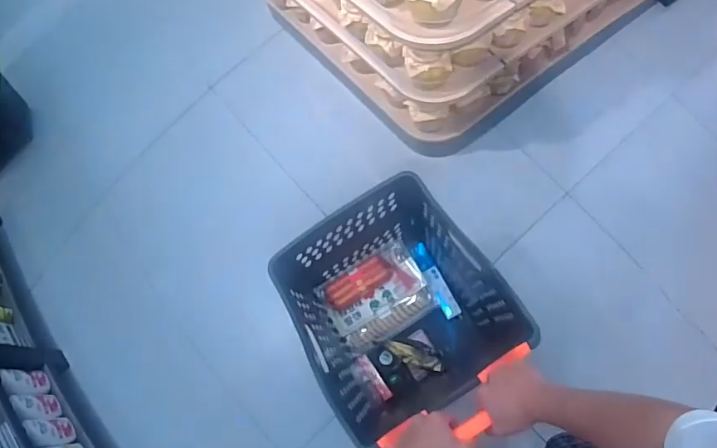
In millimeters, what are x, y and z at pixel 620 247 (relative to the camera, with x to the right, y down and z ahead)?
(790, 59, 1417)

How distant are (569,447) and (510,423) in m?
0.283

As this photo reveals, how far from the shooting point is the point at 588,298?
1.370 m

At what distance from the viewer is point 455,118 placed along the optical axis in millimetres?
1462

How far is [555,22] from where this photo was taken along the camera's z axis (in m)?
1.287

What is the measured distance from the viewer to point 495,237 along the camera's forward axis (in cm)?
142.7

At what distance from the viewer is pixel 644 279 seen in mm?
1382

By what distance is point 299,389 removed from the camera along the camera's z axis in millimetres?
1486

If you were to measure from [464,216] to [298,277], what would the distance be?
55.4 centimetres

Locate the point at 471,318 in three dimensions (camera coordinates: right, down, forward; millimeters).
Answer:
(308, 259, 1371)

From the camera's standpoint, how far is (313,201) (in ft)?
5.289

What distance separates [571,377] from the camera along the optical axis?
128.3 centimetres

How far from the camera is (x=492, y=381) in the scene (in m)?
0.607

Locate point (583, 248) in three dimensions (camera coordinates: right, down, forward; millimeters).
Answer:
(661, 62, 1416)
